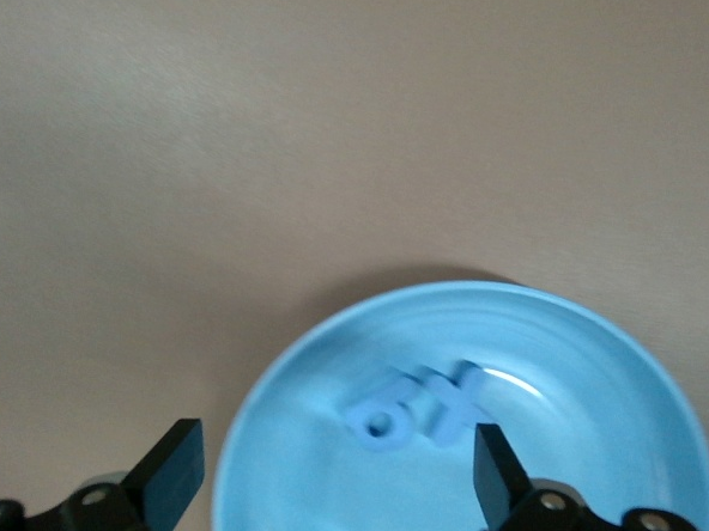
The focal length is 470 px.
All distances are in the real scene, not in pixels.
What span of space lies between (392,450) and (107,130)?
0.182 meters

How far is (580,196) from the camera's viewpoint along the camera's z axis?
193 mm

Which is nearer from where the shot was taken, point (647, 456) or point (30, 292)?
point (647, 456)

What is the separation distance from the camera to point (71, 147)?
20.2cm

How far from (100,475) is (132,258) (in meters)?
0.100

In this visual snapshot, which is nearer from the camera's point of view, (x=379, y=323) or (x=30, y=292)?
(x=379, y=323)

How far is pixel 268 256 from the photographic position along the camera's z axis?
202 mm

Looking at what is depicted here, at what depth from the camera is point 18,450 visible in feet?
0.704

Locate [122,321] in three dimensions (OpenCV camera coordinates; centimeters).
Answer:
(-10.2, 2.5, 20.7)

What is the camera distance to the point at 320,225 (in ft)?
0.654

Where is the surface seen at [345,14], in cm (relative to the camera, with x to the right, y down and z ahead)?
(-0.4, -10.4, 19.2)

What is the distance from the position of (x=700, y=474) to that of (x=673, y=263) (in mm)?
84

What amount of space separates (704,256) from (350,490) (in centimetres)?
18.4

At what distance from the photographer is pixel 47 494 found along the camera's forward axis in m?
0.216

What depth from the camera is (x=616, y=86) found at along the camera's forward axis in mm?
189

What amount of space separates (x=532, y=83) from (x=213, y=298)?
163 mm

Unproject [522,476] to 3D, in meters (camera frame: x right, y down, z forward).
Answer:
(0.043, 0.054, 0.116)

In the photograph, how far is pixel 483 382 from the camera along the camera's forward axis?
0.635ft

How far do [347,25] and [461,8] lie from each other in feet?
0.156

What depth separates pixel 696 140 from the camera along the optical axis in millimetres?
189
